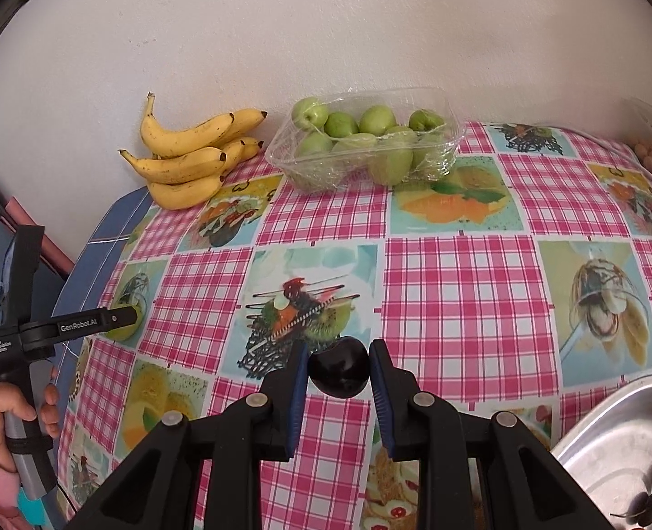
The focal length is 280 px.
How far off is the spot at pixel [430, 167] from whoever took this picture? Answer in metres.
Approximately 0.209 metres.
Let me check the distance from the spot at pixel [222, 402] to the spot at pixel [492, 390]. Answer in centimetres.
Approximately 18.4 centimetres.
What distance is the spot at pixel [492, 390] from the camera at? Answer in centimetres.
Approximately 12.9 centimetres.
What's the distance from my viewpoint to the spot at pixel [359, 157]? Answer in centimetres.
Approximately 21.8 centimetres.
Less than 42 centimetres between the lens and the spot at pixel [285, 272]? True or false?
True.
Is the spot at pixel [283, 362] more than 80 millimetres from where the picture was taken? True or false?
True.
